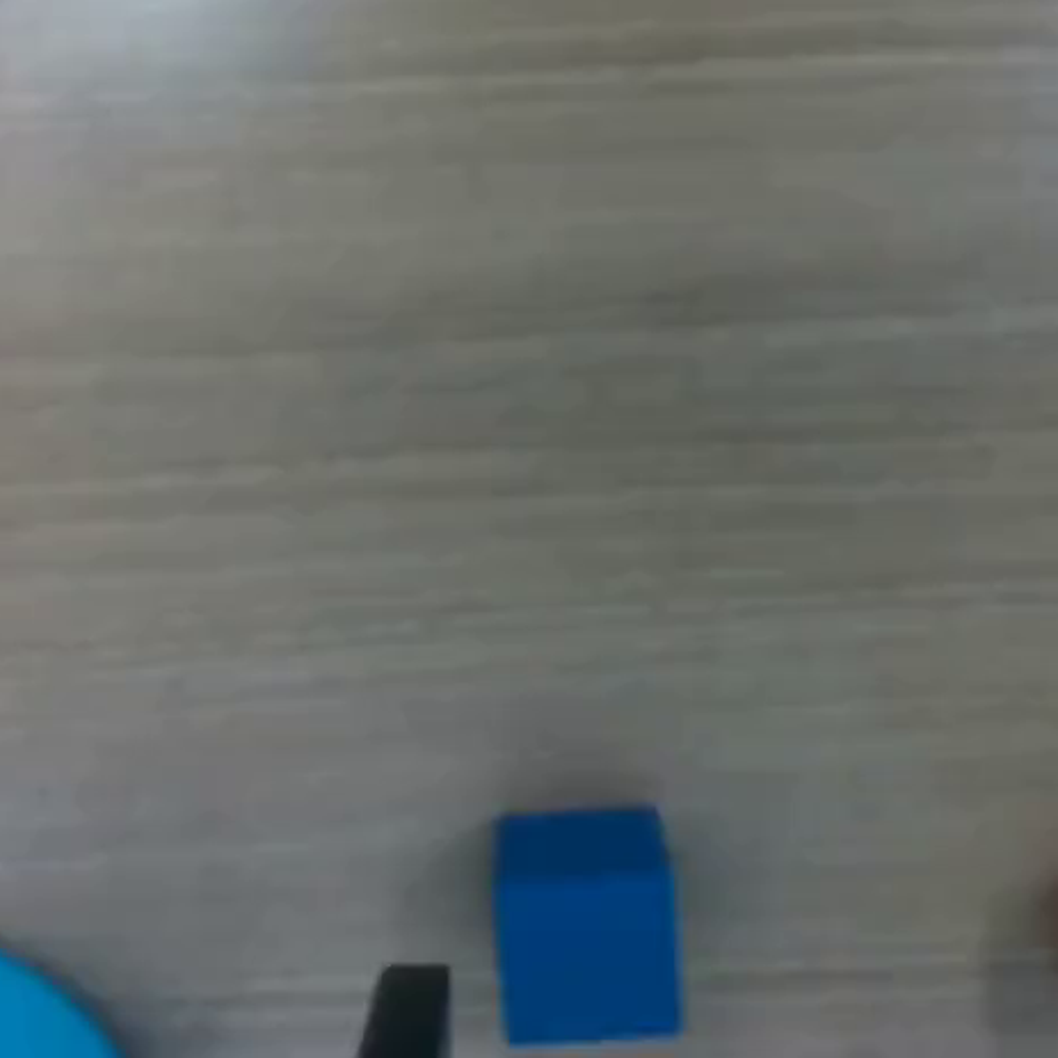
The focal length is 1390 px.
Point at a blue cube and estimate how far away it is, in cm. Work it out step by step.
Location: (586, 924)
Edges: (493, 931), (678, 920)
Size in pixels = √((678 - 493)² + (931 - 920)²) = 185 px
Real size ≈ 2.6 cm
Depth = focal length · real size / size in pixels = 1390 · 2.6 / 185 = 19.5 cm
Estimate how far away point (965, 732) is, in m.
0.218
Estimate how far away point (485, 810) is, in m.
0.220
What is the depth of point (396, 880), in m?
0.222
